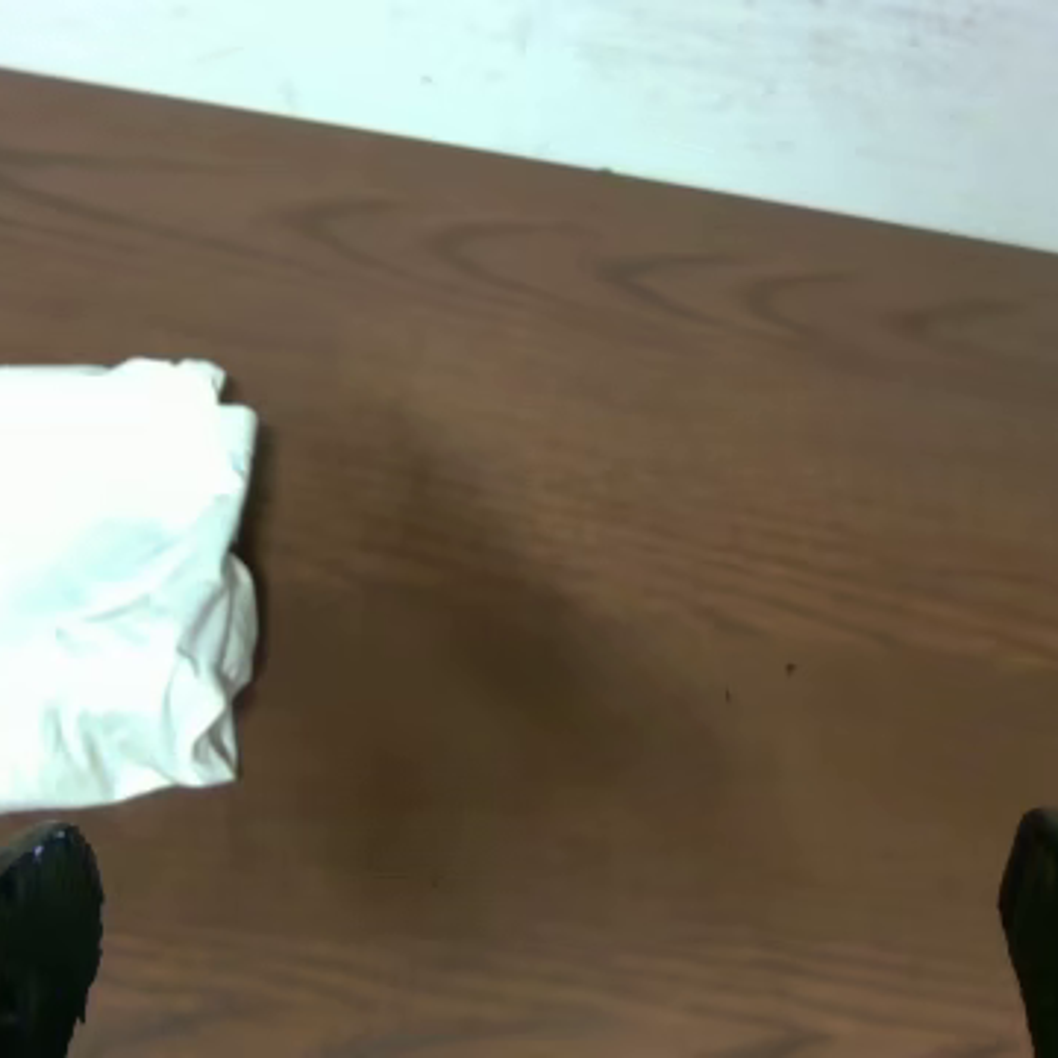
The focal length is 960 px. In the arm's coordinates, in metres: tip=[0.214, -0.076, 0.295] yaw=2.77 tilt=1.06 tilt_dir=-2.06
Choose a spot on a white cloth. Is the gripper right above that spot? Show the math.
White cloth: at (13, 671)
Going straight down, the gripper lands: below the picture
Offset right in the picture ≈ -0.141 m
Offset up in the picture ≈ 0.124 m
Picture right, in the arm's axes = (cos(yaw), sin(yaw)) = (cos(2.77), sin(2.77)) = (-0.932, 0.363)
Picture up, in the arm's axes = (-sin(yaw), cos(yaw)) = (-0.363, -0.932)
Move = offset right × picture right + offset up × picture up = -0.141 × (-0.932, 0.363) + 0.124 × (-0.363, -0.932) = (0.086, -0.167) m
Goal = tip + move = (0.214, -0.076) + (0.086, -0.167) = (0.300, -0.243) m
Length of the move = √(0.086² + (-0.167)²) = 0.188 m
Lined up (within 0.02 m)? 0.188 ≥ 0.02, so no
